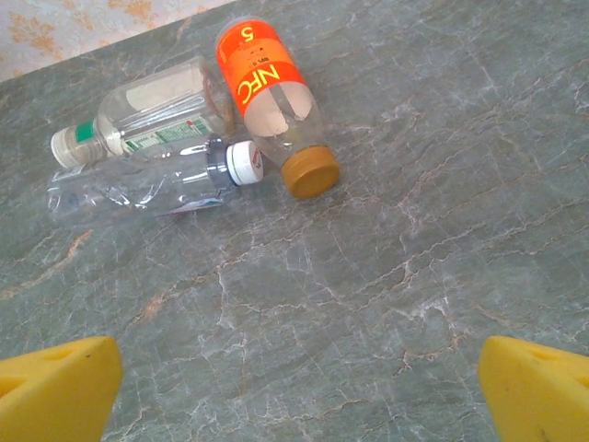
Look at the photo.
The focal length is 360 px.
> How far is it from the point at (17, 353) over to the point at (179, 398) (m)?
0.166
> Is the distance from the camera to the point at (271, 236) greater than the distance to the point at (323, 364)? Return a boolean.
true
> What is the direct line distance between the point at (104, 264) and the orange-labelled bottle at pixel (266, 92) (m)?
0.204
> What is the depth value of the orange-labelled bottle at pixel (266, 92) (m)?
0.261
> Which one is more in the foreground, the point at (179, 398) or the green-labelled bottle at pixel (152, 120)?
point at (179, 398)
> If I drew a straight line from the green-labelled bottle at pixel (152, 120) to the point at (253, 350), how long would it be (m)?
0.198
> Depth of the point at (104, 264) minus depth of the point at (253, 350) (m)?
0.066
